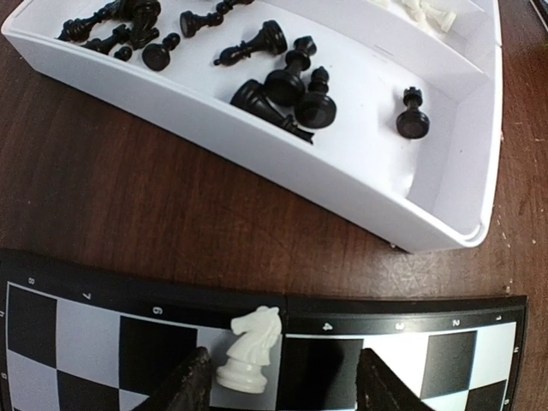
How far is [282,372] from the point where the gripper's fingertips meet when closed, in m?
0.009

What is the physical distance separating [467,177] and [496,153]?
0.058 feet

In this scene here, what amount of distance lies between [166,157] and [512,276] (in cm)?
20.7

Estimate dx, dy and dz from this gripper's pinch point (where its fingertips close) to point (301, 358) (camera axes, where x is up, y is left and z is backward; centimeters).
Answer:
(-0.2, -0.6, -0.7)

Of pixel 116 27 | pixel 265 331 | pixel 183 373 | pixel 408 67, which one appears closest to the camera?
pixel 183 373

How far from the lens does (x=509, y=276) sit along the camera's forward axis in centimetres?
13.6

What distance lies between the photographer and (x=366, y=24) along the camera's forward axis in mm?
134

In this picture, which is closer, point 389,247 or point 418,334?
point 418,334

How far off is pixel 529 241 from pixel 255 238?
0.585ft

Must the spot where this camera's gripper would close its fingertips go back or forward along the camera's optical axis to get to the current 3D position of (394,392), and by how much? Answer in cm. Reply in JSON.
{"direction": "back", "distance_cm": 3.0}

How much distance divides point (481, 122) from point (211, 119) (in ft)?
0.416

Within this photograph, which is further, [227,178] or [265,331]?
[227,178]

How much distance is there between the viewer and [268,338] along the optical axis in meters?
0.095

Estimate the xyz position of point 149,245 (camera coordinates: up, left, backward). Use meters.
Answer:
(-0.014, 0.058, -0.117)

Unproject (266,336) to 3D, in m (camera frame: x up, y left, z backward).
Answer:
(-0.043, 0.005, -0.095)

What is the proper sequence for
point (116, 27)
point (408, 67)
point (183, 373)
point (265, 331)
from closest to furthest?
point (183, 373) < point (265, 331) < point (116, 27) < point (408, 67)

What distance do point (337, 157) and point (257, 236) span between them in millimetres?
52

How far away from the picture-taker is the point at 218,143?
0.377ft

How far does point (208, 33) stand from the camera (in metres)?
0.137

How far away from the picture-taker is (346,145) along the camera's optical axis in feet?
0.438

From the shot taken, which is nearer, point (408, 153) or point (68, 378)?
point (68, 378)

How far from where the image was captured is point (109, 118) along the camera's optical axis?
0.411 feet

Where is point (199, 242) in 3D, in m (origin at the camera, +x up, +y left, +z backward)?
(-0.012, 0.035, -0.120)

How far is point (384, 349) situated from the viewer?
104mm

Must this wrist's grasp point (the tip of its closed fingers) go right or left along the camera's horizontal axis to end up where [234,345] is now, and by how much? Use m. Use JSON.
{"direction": "left", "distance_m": 0.018}

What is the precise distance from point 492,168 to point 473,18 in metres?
0.145

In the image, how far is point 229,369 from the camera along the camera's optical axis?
0.292ft
